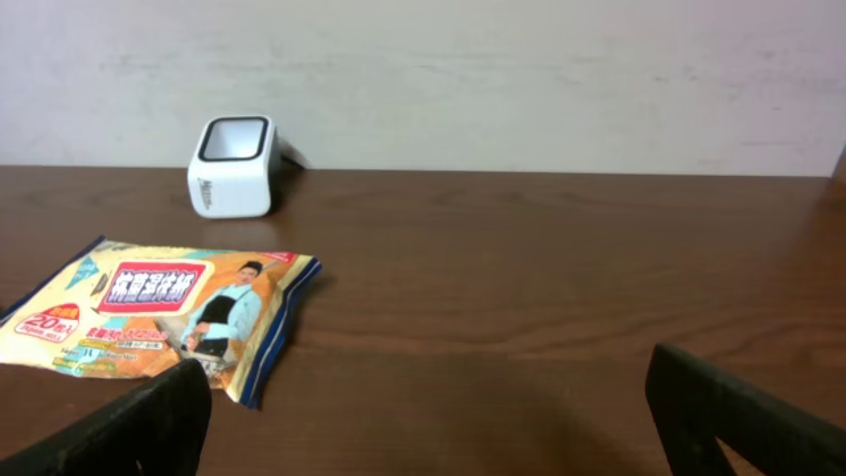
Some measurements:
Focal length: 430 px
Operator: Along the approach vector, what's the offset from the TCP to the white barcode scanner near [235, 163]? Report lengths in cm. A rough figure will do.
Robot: Estimated 39 cm.
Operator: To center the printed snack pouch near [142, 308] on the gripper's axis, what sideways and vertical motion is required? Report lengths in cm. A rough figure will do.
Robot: The sideways and vertical offset from the gripper's axis to the printed snack pouch near [142, 308] is 20 cm to the left and 10 cm down.
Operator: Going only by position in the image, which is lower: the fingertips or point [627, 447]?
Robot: In the image, point [627, 447] appears lower than the fingertips.
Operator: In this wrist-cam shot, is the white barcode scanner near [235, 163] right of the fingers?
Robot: Nope
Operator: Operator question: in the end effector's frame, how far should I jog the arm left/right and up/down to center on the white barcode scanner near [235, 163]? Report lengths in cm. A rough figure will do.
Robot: It's 20 cm to the left and 5 cm down.
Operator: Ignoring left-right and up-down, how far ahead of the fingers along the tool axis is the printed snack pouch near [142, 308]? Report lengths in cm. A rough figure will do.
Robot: Around 18 cm to go.
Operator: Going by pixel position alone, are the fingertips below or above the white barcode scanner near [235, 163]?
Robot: In the image, the fingertips are below the white barcode scanner near [235, 163].
